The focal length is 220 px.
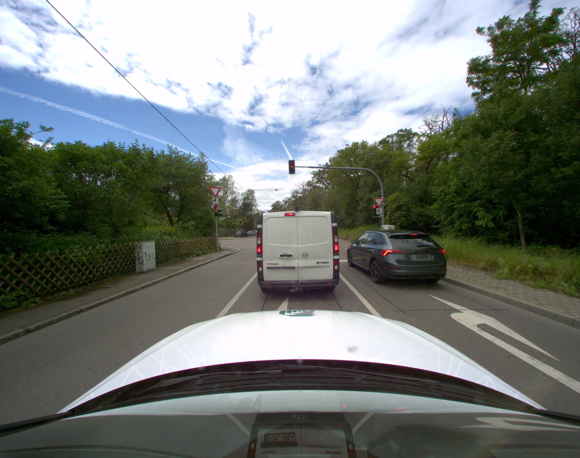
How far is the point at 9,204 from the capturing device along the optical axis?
441cm

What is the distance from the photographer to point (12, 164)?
4.33m

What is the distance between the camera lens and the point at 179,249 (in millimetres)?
10923

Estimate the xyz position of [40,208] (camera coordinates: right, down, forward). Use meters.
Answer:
(-5.67, -0.41, 4.86)

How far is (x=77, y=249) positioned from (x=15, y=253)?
1.14 metres

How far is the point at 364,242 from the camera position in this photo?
721 centimetres

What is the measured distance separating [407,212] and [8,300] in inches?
832

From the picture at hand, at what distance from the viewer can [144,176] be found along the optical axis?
8.50 m

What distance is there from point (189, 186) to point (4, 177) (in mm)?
12064

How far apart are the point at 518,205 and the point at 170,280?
14405 mm

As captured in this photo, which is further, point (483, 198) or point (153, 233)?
point (483, 198)

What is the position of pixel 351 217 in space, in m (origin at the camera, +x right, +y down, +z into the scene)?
(9.19, -1.65, 34.83)

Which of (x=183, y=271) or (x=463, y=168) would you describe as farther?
(x=463, y=168)

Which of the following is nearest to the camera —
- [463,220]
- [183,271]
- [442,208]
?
[183,271]

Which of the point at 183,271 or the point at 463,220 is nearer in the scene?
the point at 183,271

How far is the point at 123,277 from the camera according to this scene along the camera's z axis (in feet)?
23.5

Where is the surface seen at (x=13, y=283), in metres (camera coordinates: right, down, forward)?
(-6.10, 1.19, 4.72)

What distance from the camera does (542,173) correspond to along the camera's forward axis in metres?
8.86

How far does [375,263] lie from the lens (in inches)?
237

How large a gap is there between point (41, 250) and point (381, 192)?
2284 centimetres

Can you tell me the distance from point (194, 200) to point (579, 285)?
1791 centimetres

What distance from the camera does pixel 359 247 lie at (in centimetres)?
737

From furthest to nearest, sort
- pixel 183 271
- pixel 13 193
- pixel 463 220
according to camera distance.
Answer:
pixel 463 220 → pixel 183 271 → pixel 13 193
